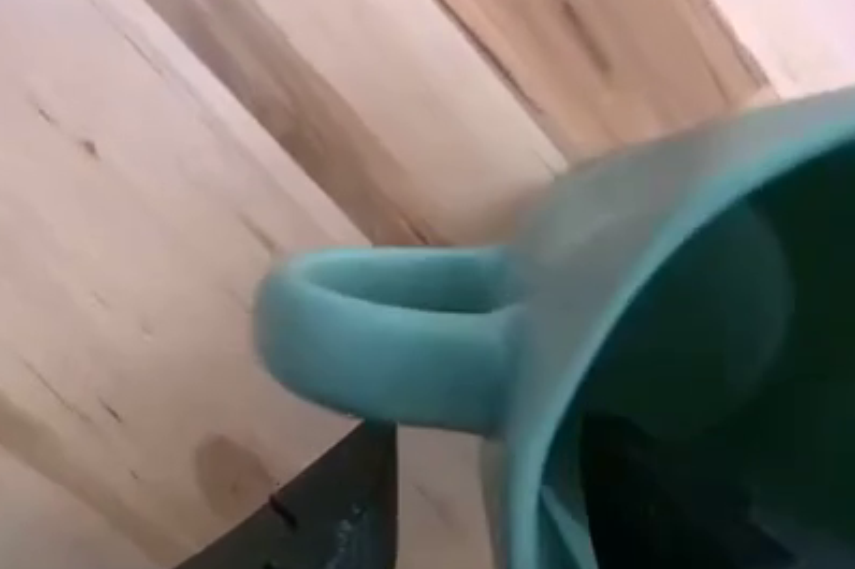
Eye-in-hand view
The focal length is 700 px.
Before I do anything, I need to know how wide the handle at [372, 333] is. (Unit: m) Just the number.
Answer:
0.03
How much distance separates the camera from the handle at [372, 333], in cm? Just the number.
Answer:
8
